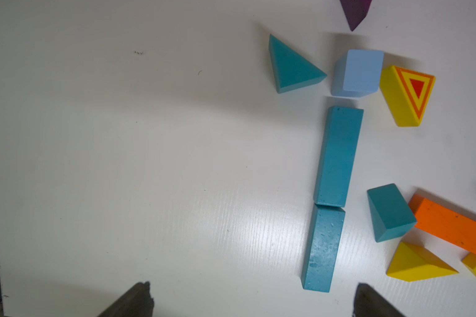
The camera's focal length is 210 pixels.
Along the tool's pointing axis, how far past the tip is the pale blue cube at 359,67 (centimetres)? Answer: ~12.7 cm.
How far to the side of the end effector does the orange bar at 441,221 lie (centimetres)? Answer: Right by 19.0 cm.
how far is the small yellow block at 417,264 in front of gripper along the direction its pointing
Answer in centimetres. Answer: ~8.1 cm.
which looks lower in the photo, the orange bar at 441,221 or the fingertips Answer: The fingertips.
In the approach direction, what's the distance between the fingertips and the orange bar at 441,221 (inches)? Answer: ~4.1 in.
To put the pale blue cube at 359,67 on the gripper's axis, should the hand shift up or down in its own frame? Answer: Up.
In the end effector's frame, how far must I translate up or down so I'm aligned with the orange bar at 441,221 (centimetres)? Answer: Down by 4.3 cm.
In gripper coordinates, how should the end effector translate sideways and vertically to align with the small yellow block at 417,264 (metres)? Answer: Right by 0.160 m, down by 0.074 m.
